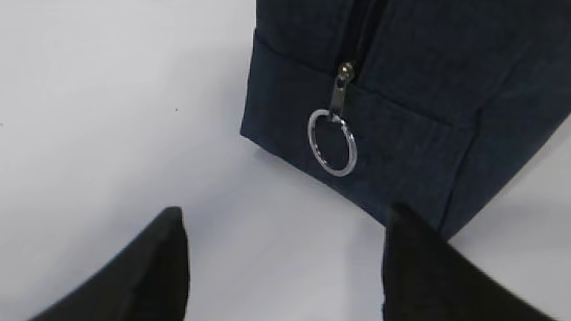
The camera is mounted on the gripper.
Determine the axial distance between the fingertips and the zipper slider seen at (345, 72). 8.9 cm
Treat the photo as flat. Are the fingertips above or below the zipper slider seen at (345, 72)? below
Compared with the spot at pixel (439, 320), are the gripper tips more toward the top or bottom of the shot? top
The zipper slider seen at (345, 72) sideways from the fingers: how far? 2.6 cm to the right
